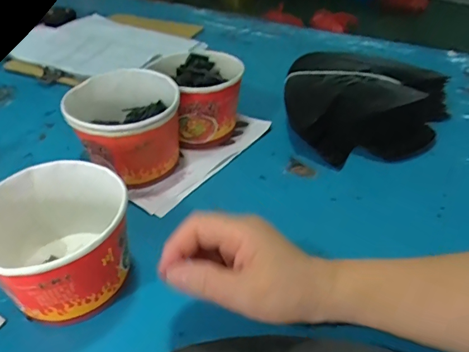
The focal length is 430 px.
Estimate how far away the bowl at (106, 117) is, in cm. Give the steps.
Edges: (60, 105), (179, 105)
Physical size: about 13.3 cm
Apparent size = 179 - 60 = 119 px
Distance = focal length * physical size / apparent size = 430 * 13.3 / 119 = 48.1 cm
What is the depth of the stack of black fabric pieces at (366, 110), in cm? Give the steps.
Edges: (286, 110), (447, 110)
Physical size: about 20.5 cm
Apparent size = 447 - 286 = 161 px
Distance = focal length * physical size / apparent size = 430 * 20.5 / 161 = 54.8 cm
